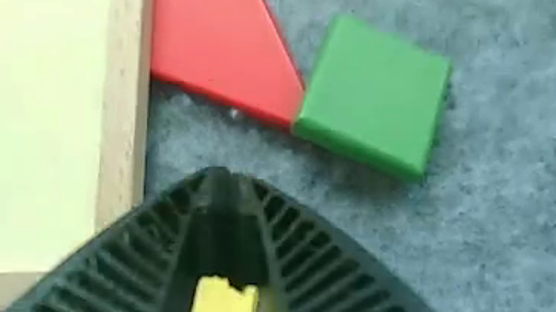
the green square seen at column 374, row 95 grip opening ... 3.4 cm
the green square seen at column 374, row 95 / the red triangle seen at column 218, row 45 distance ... 4.7 cm
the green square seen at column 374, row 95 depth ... 17.9 cm
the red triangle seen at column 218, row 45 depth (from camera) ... 19.6 cm
